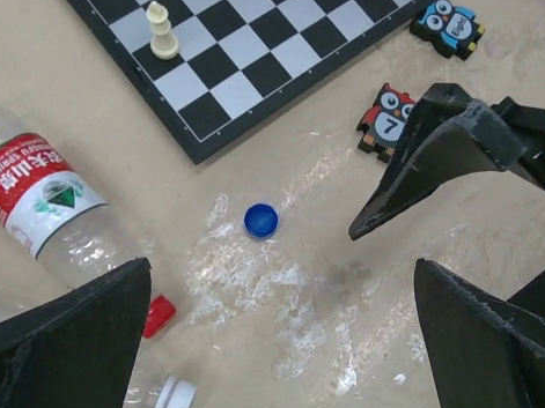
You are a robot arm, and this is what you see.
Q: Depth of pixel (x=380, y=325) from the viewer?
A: 40.1 centimeters
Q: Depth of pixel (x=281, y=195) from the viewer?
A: 42.0 centimeters
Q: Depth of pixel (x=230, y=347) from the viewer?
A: 38.8 centimeters
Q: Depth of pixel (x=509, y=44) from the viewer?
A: 47.6 centimeters
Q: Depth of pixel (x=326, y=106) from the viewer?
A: 44.3 centimeters
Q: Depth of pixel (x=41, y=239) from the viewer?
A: 34.2 centimeters
